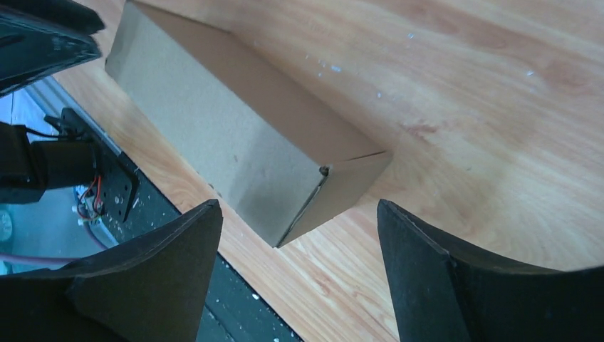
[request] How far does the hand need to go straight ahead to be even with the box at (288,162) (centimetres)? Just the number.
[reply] 1.1
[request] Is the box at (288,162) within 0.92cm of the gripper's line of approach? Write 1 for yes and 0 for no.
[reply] 0
